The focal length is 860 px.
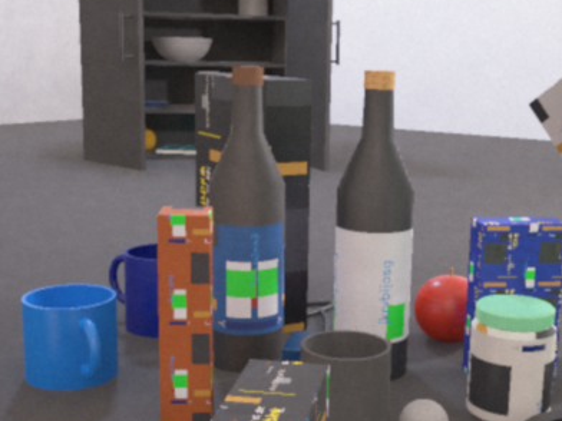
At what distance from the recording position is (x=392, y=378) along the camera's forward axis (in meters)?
0.840

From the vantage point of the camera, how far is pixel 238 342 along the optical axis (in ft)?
2.802

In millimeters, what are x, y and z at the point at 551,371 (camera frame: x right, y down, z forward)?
(235, 140, 730)

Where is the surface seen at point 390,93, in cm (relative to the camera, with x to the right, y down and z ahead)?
(10.4, -11.1, 81.1)

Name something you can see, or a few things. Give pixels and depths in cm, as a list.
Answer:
- bottle [376, 228]: 80.7 cm
- mug [353, 394]: 64.7 cm

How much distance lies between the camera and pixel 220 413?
36.5 centimetres

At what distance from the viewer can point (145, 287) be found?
95.6 centimetres

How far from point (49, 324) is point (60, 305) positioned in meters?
0.080

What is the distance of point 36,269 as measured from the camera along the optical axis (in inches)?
49.42

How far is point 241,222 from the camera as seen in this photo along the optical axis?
0.832m

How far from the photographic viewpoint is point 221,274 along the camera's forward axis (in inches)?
33.42

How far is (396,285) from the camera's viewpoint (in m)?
0.822

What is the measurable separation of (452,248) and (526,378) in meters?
0.714

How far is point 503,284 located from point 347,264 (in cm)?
15.2
